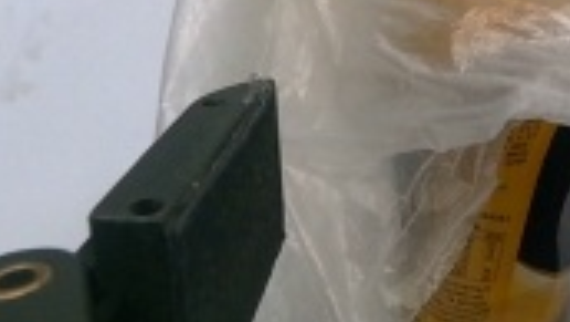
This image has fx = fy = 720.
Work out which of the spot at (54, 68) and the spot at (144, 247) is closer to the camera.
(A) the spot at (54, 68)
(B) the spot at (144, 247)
(B)
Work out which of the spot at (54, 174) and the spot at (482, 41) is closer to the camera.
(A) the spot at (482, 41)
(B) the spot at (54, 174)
(A)
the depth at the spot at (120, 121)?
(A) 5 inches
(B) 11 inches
(B)
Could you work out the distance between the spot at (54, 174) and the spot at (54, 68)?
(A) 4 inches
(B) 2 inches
(B)
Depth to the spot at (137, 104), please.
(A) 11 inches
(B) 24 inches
(A)
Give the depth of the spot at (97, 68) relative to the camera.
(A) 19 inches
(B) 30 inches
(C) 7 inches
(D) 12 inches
(D)
